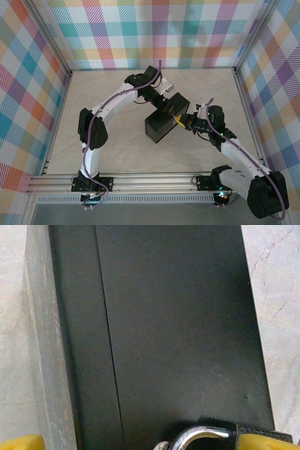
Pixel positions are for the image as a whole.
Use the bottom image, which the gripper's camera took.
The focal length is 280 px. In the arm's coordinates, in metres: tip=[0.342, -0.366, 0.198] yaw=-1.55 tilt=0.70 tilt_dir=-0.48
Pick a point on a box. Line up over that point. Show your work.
Box: at (157, 303)
Going straight down, the gripper lands at: (139, 448)
Error right in the picture ≈ 0.007 m
Error up in the picture ≈ 0.052 m
Picture right, in the arm's axes = (cos(yaw), sin(yaw)) = (cos(-1.55), sin(-1.55)) = (0.021, -1.000)
Picture up, in the arm's axes = (-sin(yaw), cos(yaw)) = (1.000, 0.021)
Move = error right * picture right + error up * picture up = 0.007 * (0.021, -1.000) + 0.052 * (1.000, 0.021) = (0.052, -0.006) m
Target = tip + move = (0.342, -0.366) + (0.052, -0.006) = (0.394, -0.372) m
Length of the move = sqrt(0.052^2 + (-0.006)^2) = 0.052 m
Lined up to begin with (within 0.02 m)? 0.052 >= 0.02, so no
